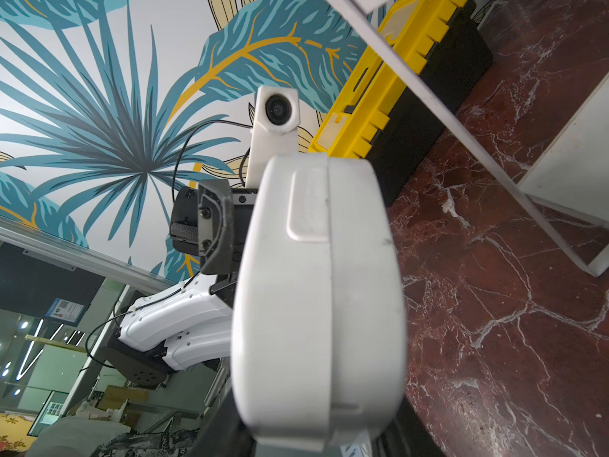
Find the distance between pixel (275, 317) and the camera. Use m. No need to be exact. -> 0.06 m
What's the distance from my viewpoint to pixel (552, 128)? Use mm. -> 335 mm
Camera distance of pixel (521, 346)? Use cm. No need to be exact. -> 27 cm
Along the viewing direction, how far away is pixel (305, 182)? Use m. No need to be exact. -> 0.08 m
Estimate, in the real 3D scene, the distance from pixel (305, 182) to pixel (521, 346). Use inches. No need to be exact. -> 13 in
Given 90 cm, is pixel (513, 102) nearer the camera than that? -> yes
